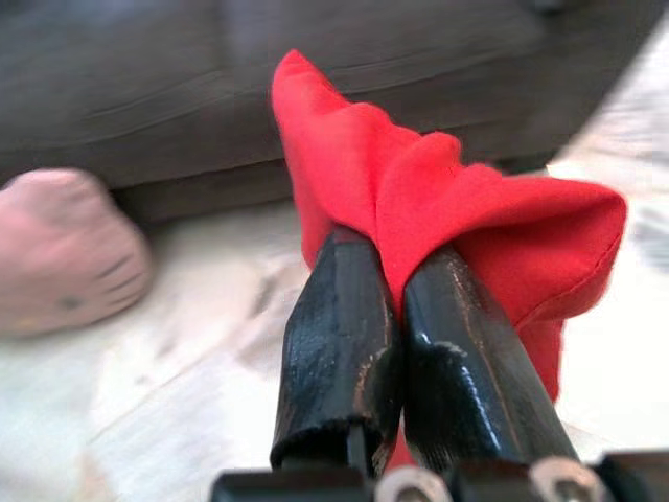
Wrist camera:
* **range to the spot at (478, 482):** 5.1 centimeters
* **dist the spot at (636, 265) to the spot at (478, 482):** 94.6 centimeters
* **the spot at (134, 396) depth:** 75.9 centimeters
* **the spot at (95, 451) depth estimate:** 71.2 centimeters
* **camera depth of the spot at (199, 482):** 66.2 centimeters
